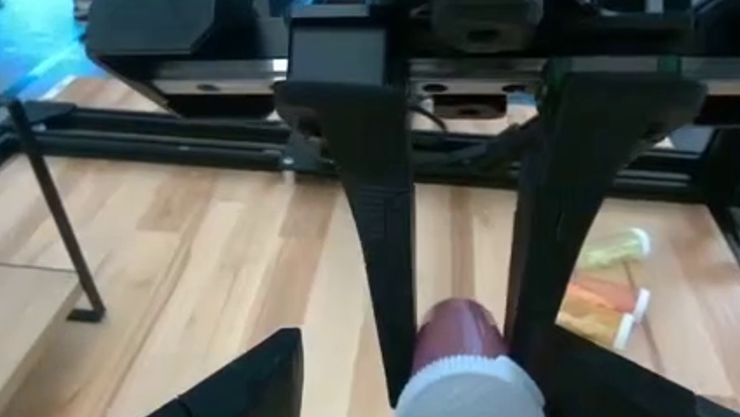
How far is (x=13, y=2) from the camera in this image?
3276 millimetres

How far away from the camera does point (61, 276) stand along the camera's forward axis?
397 millimetres

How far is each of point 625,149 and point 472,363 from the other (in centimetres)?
6.0

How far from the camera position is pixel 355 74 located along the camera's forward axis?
124 mm

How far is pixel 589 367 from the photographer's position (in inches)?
3.28

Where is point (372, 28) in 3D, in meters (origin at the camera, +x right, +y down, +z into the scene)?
(0.000, -0.039, 0.128)

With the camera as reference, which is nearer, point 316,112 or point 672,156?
point 316,112

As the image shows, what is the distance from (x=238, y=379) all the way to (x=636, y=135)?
0.09 metres

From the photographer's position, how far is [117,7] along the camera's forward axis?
0.426 ft

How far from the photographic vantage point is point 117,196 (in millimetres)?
551

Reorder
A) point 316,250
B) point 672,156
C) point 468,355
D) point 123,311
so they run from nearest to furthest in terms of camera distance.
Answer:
point 468,355 → point 123,311 → point 316,250 → point 672,156

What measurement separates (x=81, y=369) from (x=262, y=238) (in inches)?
7.16

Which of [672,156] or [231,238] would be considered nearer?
[231,238]

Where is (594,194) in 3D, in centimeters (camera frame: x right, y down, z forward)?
(4.9, -0.3, 12.5)

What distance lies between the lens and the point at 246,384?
0.08 meters

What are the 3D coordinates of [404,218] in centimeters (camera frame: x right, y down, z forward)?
(0.8, 0.3, 13.1)

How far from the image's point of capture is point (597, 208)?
0.13 meters

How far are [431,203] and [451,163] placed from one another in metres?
0.05

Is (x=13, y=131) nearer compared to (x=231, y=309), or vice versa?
(x=231, y=309)

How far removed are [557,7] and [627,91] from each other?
0.03m

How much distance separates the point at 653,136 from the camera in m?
0.12

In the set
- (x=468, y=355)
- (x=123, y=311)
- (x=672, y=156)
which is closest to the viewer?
(x=468, y=355)

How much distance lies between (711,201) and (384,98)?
54.3 cm
